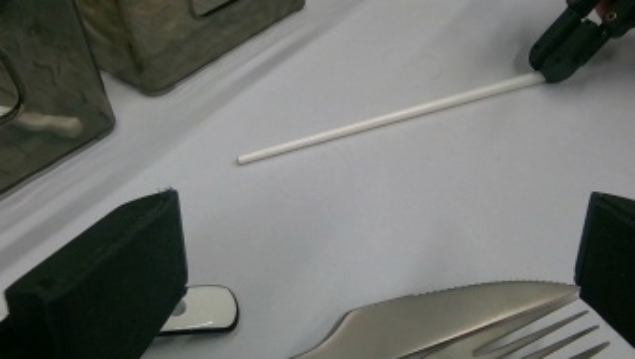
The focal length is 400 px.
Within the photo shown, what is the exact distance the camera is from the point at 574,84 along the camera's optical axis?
267 mm

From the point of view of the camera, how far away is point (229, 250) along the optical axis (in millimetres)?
164

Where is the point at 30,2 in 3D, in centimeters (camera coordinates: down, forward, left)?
(-6.2, 14.7, 10.0)

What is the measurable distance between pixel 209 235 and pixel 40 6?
103 millimetres

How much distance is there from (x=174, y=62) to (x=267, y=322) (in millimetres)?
148

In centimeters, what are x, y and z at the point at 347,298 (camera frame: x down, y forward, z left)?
(4.5, 15.2, -1.2)

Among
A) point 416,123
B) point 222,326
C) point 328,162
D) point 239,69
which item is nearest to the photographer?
point 222,326

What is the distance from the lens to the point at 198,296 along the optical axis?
0.491ft

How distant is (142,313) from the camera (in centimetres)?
7.6

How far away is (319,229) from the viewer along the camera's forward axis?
0.17 meters

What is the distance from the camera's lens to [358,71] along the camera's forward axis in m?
0.26

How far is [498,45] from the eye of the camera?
0.29m

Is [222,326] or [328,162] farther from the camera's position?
[328,162]

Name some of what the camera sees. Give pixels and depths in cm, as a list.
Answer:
- knife [397,332]: 14.2 cm
- chopstick [388,118]: 22.7 cm

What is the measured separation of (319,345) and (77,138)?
0.14 meters

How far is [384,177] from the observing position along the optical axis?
196 millimetres

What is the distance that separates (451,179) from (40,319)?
17.8cm

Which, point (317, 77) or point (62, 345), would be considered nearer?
point (62, 345)
